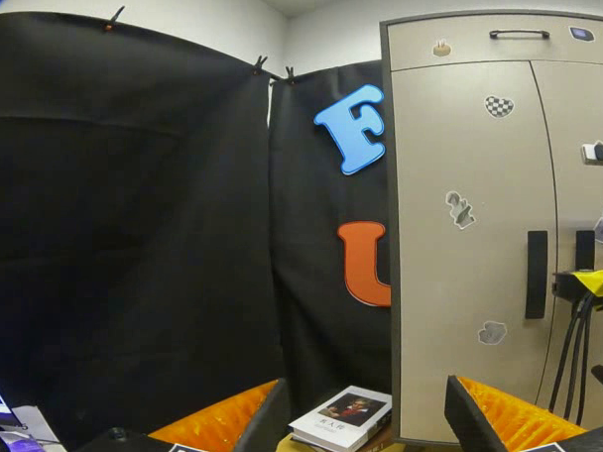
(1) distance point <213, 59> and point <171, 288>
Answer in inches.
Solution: 35.4 in
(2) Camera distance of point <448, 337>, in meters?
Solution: 0.446 m
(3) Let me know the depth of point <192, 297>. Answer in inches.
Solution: 35.5 in
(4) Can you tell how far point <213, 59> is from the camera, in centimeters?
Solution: 100.4 cm
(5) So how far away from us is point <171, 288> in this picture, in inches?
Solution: 33.8 in
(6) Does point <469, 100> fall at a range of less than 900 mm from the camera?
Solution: yes
